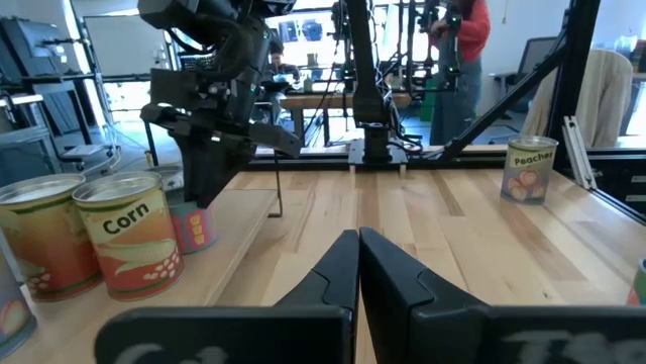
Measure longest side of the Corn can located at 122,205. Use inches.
Roughly 4.5 in.

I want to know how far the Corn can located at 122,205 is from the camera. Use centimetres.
26.2 cm or so.

